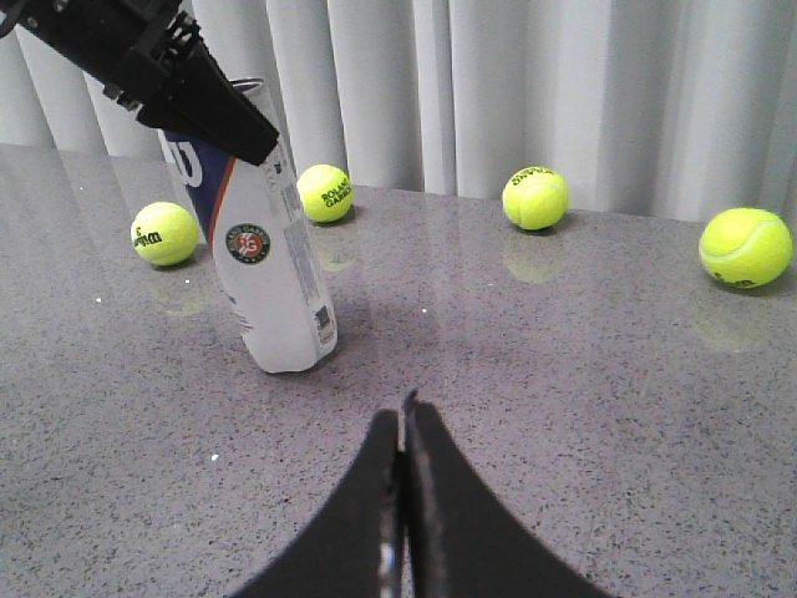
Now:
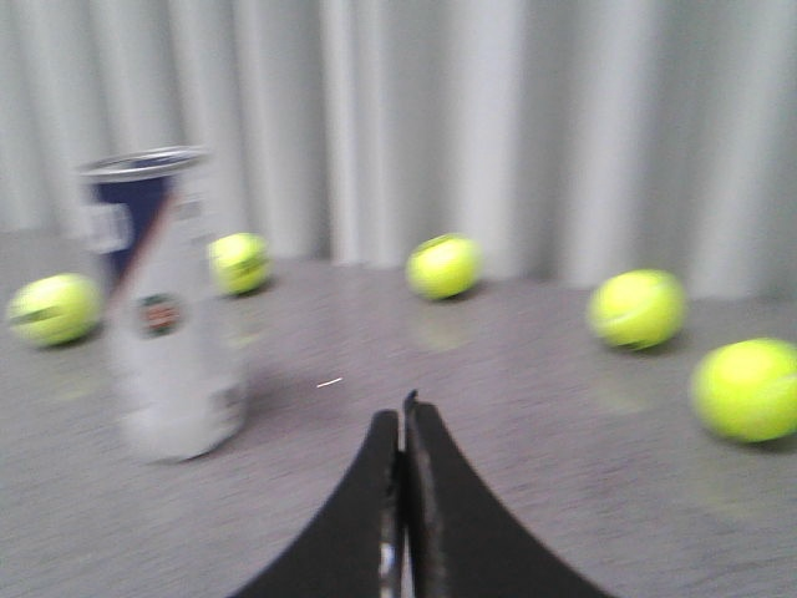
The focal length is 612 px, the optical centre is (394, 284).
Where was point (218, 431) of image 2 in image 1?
[316, 353]
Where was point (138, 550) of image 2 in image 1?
[252, 457]
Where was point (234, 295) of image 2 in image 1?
[320, 225]
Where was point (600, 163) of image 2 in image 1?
[715, 86]
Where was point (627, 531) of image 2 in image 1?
[734, 469]
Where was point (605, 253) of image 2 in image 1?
[713, 185]
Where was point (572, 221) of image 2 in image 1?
[677, 150]
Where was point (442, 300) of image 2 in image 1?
[533, 232]
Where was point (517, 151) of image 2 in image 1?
[622, 73]
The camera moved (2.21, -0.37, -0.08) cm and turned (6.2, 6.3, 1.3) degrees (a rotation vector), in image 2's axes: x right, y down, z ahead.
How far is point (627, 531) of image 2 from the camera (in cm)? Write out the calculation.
In image 1: (734, 469)
Lens distortion: small
Without the rotation = (734, 469) rotated by (-6.2, -6.3, -1.3) degrees = (666, 525)
Parallax in x = 666 - 627 = 39 px
Pixels from centre = 666 - 394 = 272 px
Depth = (focal length × move right - pixels from centre × move ahead) / parallax = (612 × 2.21 - 272 × (-0.08)) / 39 = (1352.52 - (-21.76)) / 39 = 1374.28 / 39 = 35.2 cm
